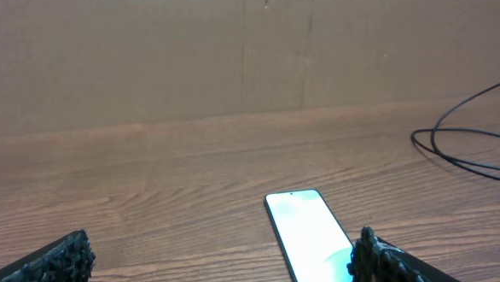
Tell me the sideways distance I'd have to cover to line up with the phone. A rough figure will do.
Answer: right: 10 cm
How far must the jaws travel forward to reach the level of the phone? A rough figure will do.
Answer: 16 cm
